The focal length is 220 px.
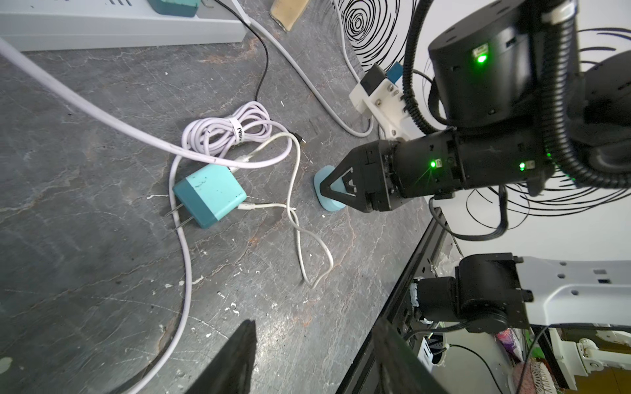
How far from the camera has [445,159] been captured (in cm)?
19.1

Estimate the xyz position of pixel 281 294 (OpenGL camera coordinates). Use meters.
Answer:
(-0.033, -0.093, -0.230)

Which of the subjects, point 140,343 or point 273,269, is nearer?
point 140,343

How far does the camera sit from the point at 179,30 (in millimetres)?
223

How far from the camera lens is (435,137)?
0.645ft

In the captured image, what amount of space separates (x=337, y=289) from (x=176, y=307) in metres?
0.178

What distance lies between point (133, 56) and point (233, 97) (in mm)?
95

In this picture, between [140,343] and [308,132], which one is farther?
[308,132]

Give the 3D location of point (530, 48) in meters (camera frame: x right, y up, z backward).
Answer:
(0.128, 0.084, -0.130)

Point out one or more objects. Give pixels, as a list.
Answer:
- coiled cable (227, 133)

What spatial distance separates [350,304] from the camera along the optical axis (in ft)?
0.943

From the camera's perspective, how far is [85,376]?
0.432ft

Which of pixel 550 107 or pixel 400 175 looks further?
pixel 400 175

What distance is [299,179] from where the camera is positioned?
0.296 metres

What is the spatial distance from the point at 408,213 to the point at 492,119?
346 millimetres

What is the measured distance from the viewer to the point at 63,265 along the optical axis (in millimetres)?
139

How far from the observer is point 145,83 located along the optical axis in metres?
0.205

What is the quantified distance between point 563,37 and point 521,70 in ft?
0.063
